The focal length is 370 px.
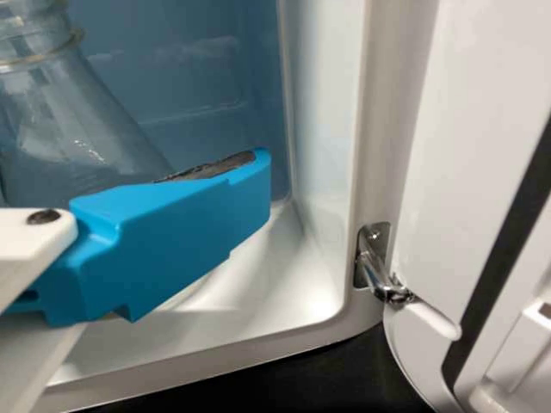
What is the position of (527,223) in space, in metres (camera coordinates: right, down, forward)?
(0.058, 0.004, 0.086)

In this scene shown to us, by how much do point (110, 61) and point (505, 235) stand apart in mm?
276

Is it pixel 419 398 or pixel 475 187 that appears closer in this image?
pixel 475 187

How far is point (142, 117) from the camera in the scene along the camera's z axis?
0.988 ft

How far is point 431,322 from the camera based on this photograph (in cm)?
12.7

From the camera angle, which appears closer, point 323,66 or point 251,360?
point 323,66

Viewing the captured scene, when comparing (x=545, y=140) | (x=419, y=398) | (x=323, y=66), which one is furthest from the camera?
(x=419, y=398)

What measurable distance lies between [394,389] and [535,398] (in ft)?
0.20

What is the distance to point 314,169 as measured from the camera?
0.16m

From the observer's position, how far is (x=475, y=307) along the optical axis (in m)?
0.11

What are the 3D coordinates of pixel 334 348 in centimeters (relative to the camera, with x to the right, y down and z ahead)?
(3.0, 6.8, 18.1)

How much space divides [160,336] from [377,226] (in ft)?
0.34

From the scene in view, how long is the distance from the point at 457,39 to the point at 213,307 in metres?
0.14

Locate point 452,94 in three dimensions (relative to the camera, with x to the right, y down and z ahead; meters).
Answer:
(0.042, -0.027, 0.089)

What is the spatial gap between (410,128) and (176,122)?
234mm

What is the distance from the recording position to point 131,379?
163mm

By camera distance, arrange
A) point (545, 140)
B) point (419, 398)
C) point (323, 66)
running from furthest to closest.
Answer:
point (419, 398) > point (323, 66) > point (545, 140)

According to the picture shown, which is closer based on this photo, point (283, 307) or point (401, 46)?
point (401, 46)

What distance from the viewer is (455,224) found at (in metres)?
0.10

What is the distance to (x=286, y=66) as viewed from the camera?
170 millimetres

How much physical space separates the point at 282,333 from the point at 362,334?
0.04m

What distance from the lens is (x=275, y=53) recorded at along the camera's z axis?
178 millimetres

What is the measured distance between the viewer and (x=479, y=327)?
0.360 feet
